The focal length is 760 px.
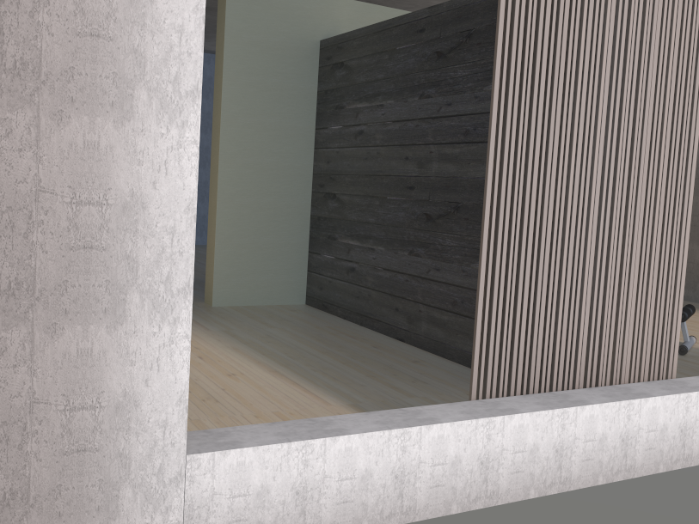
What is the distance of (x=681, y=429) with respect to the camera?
9.82 ft

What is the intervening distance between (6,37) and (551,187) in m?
1.88

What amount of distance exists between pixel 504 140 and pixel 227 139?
11.6 ft

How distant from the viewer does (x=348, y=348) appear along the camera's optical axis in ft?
15.4

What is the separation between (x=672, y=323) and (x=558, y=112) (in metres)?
1.11

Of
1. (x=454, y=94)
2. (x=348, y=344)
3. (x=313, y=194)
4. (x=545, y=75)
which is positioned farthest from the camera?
(x=313, y=194)

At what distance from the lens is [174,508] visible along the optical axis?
6.68 ft

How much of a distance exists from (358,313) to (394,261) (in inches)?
24.6

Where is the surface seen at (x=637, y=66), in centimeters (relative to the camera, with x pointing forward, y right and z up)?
(298, 115, 78)

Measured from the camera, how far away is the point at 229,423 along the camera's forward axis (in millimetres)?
3139

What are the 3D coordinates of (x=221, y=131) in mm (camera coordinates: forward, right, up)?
(5825, -972, 991)

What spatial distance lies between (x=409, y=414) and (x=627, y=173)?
133cm

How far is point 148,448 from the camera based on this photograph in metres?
1.98

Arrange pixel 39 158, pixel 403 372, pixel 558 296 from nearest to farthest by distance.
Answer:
1. pixel 39 158
2. pixel 558 296
3. pixel 403 372

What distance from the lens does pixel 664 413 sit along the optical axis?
2.93 metres

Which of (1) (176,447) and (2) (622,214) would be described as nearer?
(1) (176,447)

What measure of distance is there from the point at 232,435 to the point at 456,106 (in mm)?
2843

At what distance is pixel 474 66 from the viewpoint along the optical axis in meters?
4.32

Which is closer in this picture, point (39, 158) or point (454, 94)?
point (39, 158)

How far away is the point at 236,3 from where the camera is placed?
5.76 m

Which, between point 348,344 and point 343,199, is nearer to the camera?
point 348,344

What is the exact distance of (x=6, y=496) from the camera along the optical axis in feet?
6.02

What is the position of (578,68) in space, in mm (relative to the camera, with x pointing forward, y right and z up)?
(2807, 855, 725)
